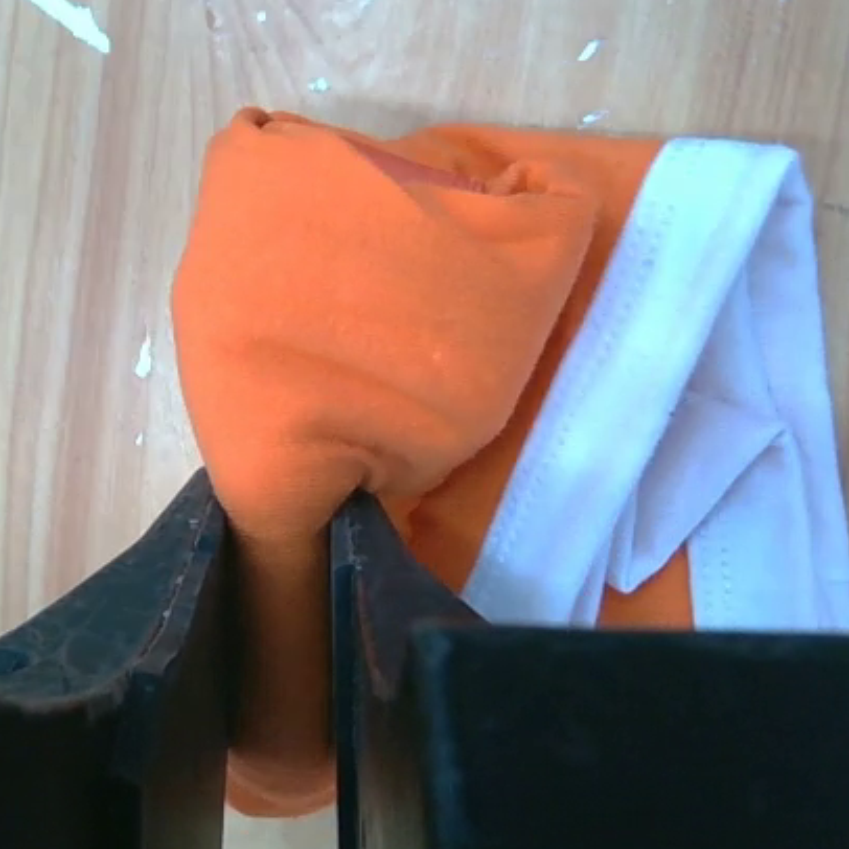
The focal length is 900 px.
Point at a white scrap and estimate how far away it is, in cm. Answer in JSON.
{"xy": [70, 13], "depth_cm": 16.7}
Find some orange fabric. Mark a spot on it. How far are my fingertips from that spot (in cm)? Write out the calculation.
Where the fingertips would meet: at (287, 499), depth: about 14.9 cm
Orange fabric: at (389, 268), depth: about 12.2 cm
Ahead = object depth - fingertip depth = 12.2 - 14.9 = -2.7 cm
Right of the fingertips: about 1.5 cm
Down from the fingertips: about -3.4 cm
Total distance = sqrt(ahead^2 + right^2 + down^2) = sqrt((-2.7)^2 + 1.5^2 + (-3.4)^2) = 4.6 cm
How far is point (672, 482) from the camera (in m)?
0.138
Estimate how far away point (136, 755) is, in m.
0.061
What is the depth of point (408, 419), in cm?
12.4
